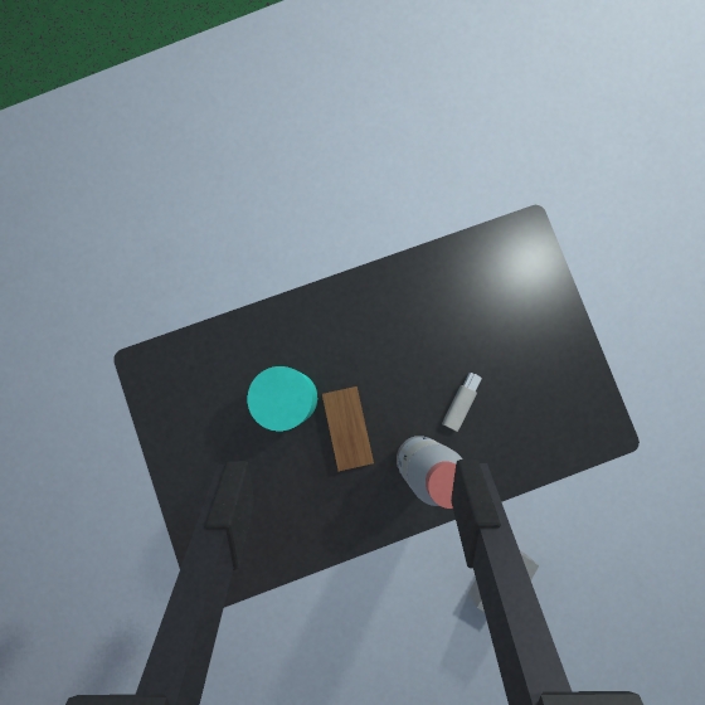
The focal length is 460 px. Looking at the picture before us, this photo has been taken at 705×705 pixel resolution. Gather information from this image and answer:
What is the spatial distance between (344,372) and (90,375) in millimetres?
247

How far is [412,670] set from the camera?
1.405 feet

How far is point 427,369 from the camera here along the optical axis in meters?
0.454

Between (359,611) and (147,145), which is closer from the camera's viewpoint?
(359,611)

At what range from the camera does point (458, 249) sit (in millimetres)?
465

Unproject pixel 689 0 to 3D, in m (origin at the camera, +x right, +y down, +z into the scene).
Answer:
(0.361, -0.377, 0.495)

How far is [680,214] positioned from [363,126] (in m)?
0.337

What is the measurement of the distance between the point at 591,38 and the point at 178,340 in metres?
0.532

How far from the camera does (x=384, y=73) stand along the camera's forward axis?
18.95 inches

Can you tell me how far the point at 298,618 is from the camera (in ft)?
1.413

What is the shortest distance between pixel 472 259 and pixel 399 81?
0.667ft

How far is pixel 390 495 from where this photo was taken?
0.442 metres

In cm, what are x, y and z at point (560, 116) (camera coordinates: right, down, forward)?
(21.7, -24.5, 48.0)

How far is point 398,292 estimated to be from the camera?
0.460 metres

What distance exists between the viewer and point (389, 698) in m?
0.426

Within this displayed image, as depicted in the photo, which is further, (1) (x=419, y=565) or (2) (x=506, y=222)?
(2) (x=506, y=222)
